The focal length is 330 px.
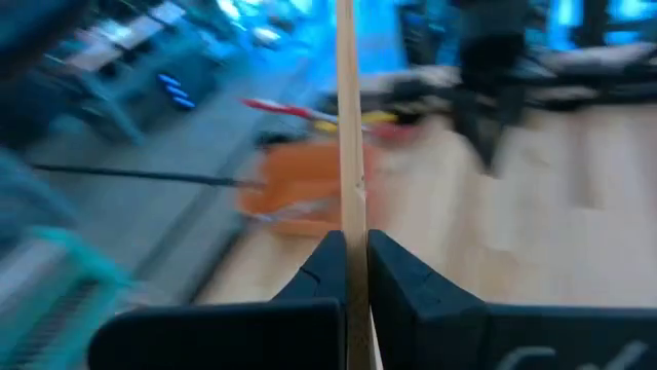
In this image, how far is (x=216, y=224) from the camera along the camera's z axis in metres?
2.024

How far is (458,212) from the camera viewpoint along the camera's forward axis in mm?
462

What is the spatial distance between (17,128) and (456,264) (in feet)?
15.352

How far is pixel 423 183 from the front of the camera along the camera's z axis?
1.713 ft

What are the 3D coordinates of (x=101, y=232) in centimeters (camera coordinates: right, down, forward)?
(-165.8, 32.2, 238.0)

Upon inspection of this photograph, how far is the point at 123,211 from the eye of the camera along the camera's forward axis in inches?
97.93

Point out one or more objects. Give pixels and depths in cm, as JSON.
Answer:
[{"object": "wooden slotted turner", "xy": [347, 122], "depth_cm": 10.7}]

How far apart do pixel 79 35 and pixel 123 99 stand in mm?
635

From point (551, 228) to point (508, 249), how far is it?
0.059 meters

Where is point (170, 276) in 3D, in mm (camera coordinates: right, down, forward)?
(-881, 489, 1825)

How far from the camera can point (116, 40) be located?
2.975m

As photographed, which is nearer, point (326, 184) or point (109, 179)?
point (326, 184)

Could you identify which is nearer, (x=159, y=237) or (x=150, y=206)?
(x=159, y=237)

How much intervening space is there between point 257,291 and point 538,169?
43.8cm

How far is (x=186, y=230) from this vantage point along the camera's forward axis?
207.7cm

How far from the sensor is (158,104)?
3.604 meters

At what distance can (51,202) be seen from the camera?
2.554 meters

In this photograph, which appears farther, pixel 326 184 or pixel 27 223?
pixel 27 223
